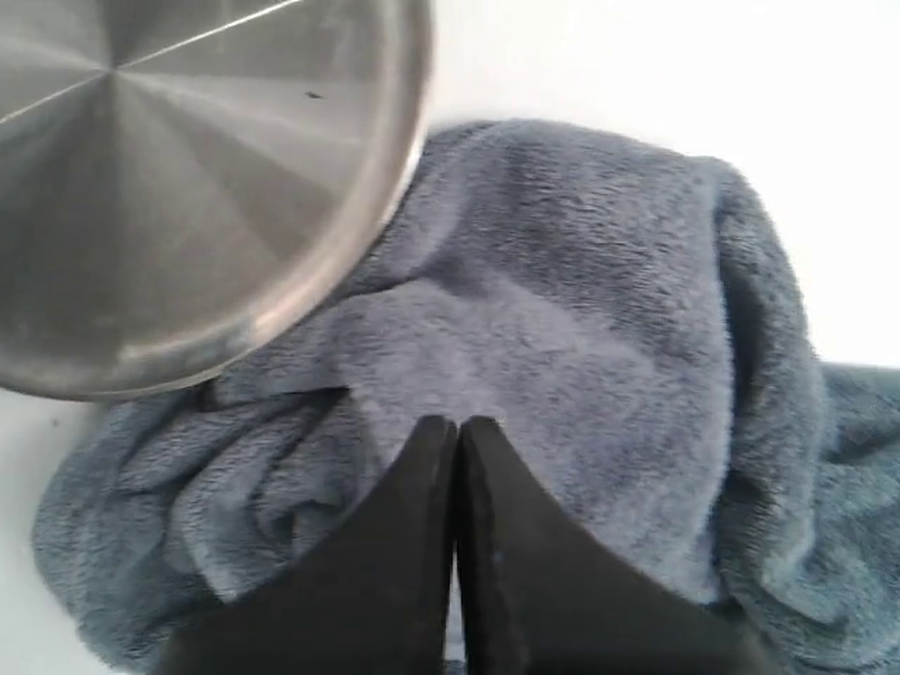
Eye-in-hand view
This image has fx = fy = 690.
Projected onto the approach axis, the distance from the fingertips to the plate seen at (183, 169) comes to eighteen centimetres.
From the hand camera's perspective, the plate seen at (183, 169) is offset from the gripper centerline by three centimetres up.
Relative to the gripper, the plate seen at (183, 169) is on the left.
The horizontal offset in the image from the tool tip to the towel seen at (563, 324) is four centimetres right.
